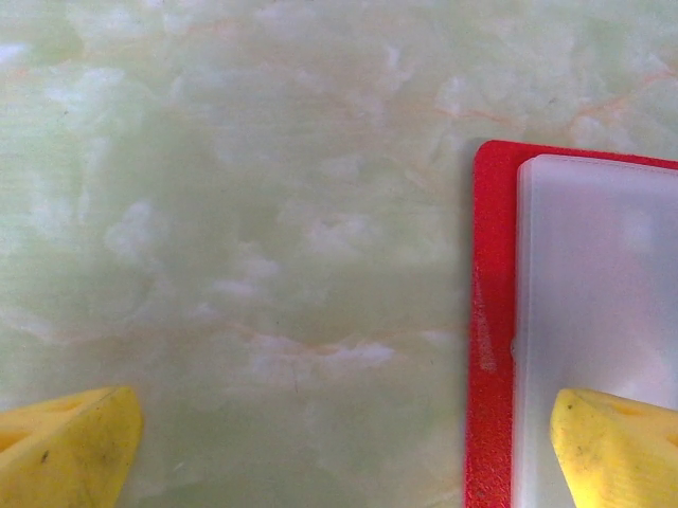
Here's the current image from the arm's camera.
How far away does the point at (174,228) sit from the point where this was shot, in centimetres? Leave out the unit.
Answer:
10.4
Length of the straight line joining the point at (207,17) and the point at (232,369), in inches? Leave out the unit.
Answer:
3.7
